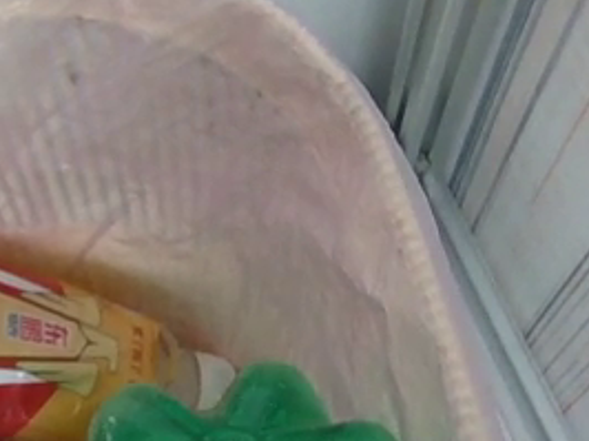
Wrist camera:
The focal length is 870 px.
Q1. Distance from camera to the spot at (408, 313): does it exceed 21 cm? (yes/no)
A1. No.

Q2. Who's closer to the camera, the spot at (490, 227) or the spot at (29, 85)? Answer in a sentence.
A2. In this photo, of the spot at (490, 227) and the spot at (29, 85), the one closer to the camera is the spot at (29, 85).

Q3. distance from camera to the spot at (21, 373)? Roughly is fine. Answer in a sentence.
A3. Judging by eye, the spot at (21, 373) is 23 cm from the camera.

Q4. What's the z-distance of the spot at (200, 178) from the camera? Roughly is fine. Answer in a sentence.
A4. From where the picture was taken, the spot at (200, 178) is about 23 cm away.

Q5. What's the distance to the spot at (98, 284) from the camera position? Roughly is fine. Answer in a sentence.
A5. The range from the camera to the spot at (98, 284) is 27 cm.

Q6. how far away is the spot at (510, 58) from the camera in this shot
Roughly is fine. Answer in a sentence.
A6. The distance from the camera to the spot at (510, 58) comes out to 45 cm.

